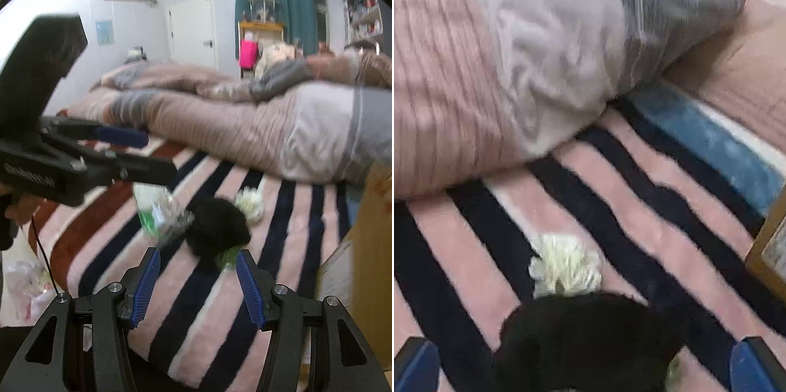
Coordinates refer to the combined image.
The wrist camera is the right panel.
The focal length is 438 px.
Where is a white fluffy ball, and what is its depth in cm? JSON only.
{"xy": [563, 264], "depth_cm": 27.6}
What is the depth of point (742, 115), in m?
0.474
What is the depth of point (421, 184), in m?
0.318
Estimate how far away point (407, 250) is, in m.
0.302
